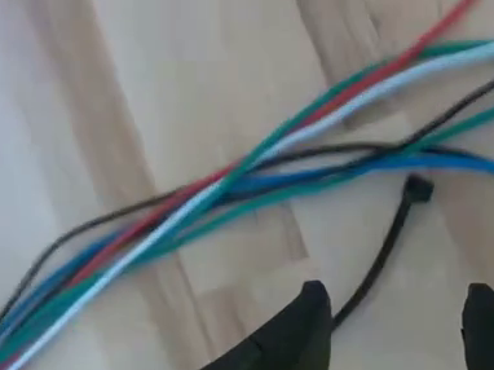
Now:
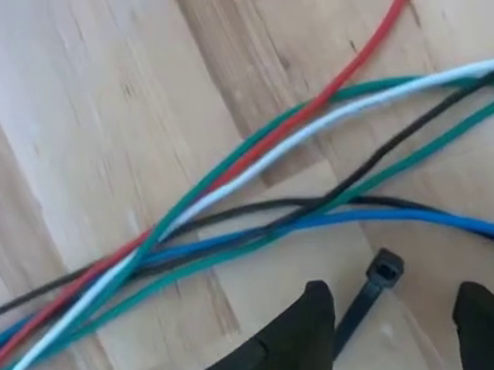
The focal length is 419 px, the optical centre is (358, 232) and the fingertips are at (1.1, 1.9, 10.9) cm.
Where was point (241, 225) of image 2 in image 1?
[319, 164]
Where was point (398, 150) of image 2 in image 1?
[471, 107]
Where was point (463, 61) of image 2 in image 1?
out of view
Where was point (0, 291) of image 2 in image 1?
[95, 206]
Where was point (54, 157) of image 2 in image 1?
[159, 94]
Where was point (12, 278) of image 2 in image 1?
[106, 195]
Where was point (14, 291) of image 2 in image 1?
[107, 207]
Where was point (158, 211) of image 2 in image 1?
[245, 146]
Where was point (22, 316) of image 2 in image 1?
[113, 231]
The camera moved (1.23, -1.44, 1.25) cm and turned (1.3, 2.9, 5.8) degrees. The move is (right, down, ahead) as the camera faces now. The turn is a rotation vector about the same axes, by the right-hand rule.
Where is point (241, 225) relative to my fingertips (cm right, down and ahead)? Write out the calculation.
Match in image 1: (319, 164)
Lens distortion: small
Corrected for the turn = (319, 164) rotated by (-1.3, -2.9, -5.8) degrees = (291, 179)
Parallax in x = 291 - 241 = 50 px
Pixels from centre = 291 - 358 = -67 px
Depth = (focal length * move right - pixels from centre * move ahead) / parallax = (419 * 1.23 - (-67) * 1.25) / 50 = (515.37 - (-83.75)) / 50 = 599.12 / 50 = 12.0 cm
Right of the camera = (x - centre x) * depth / focal length = (241 - 358) * 12.0 / 419 = -3.4 cm
Down from the camera = (y - centre y) * depth / focal length = (225 - 232) * 12.0 / 419 = -0.2 cm
Offset = (right, down, depth) - fingertips = (-3.4, -0.2, 12.0) - (1.1, 1.9, 10.9) = (-4.5, -2.1, 1.1) cm
Between the fingers? no
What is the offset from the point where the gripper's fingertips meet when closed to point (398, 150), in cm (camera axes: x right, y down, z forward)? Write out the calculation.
Match in image 1: (471, 107)
Lens distortion: small
Corrected for the turn = (471, 107) rotated by (-1.3, -2.9, -5.8) degrees = (435, 109)
Parallax in y = 109 - 150 = -41 px
Pixels from centre = 109 - 232 = -123 px
Depth = (focal length * move down - pixels from centre * move ahead) / parallax = (419 * (-1.44) - (-123) * 1.25) / (-41) = (-603.36 - (-153.75)) / (-41) = -449.61 / (-41) = 11.0 cm
Right of the camera = (x - centre x) * depth / focal length = (398 - 358) * 11.0 / 419 = 1.1 cm
Down from the camera = (y - centre y) * depth / focal length = (150 - 232) * 11.0 / 419 = -2.2 cm
Offset = (right, down, depth) - fingertips = (1.1, -2.2, 11.0) - (1.1, 1.9, 10.9) = (0.0, -4.1, 0.1) cm
Between the fingers? no
